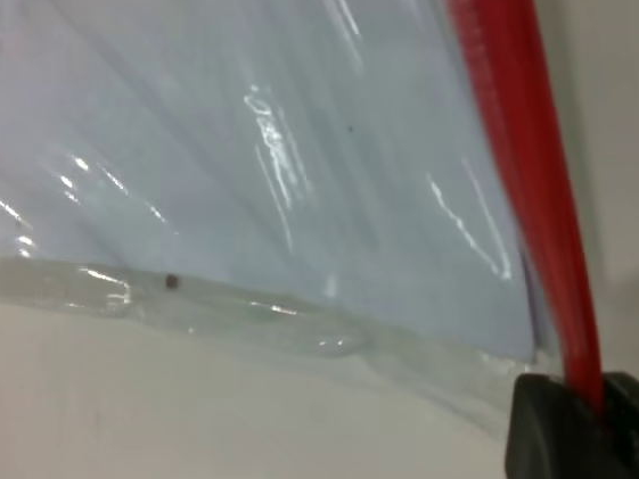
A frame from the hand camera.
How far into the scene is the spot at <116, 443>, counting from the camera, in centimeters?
about 19.7 cm
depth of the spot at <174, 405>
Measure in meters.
about 0.194 m
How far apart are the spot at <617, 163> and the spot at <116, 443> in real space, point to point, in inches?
about 6.0 in
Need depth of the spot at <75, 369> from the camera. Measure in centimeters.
about 20.8 cm
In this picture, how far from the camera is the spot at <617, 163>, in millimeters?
about 164 mm
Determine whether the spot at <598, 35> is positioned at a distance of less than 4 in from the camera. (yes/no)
no
